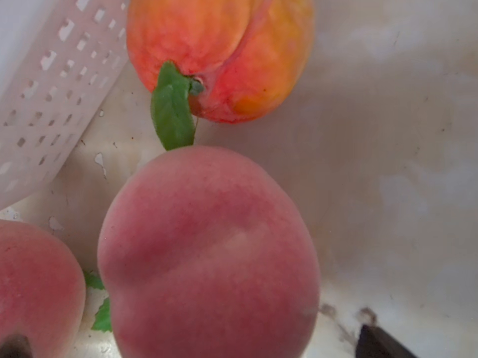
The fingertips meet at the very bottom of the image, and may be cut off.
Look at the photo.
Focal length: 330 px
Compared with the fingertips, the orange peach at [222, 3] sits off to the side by 0.008 metres right.
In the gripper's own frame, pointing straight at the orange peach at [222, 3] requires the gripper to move up.
